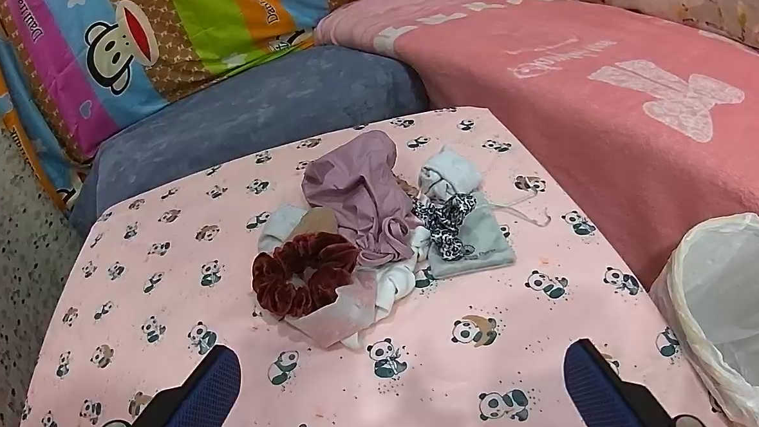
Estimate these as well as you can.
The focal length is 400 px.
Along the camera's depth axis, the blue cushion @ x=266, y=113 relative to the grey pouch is farther.
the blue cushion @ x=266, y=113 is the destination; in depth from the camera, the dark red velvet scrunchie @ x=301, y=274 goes farther
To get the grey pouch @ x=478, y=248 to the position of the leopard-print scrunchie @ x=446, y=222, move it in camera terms 0.031 m to the left, 0.023 m up and 0.008 m back.
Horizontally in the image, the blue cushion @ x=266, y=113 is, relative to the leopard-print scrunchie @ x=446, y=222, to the left.
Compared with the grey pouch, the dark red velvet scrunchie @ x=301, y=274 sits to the left in the photo.
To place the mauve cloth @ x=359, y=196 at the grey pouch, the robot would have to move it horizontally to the right in the image.
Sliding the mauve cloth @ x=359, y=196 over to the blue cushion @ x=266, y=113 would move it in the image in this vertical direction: up.
